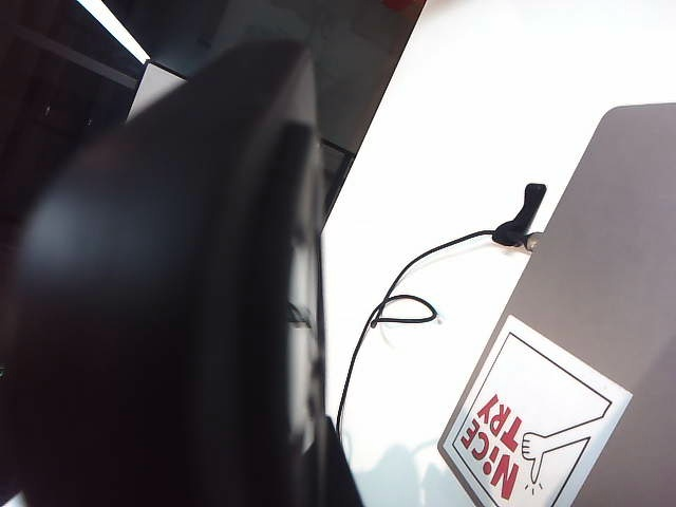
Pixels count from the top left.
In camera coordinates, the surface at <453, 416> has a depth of 29.6 centimeters.
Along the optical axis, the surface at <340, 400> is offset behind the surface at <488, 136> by 7.5 centimeters.
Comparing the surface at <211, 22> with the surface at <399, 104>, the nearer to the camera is the surface at <399, 104>.
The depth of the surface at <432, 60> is 64.0 centimeters.
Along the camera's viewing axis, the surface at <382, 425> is 40.8 centimeters out.
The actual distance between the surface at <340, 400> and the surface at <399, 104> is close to 42.6 centimeters.
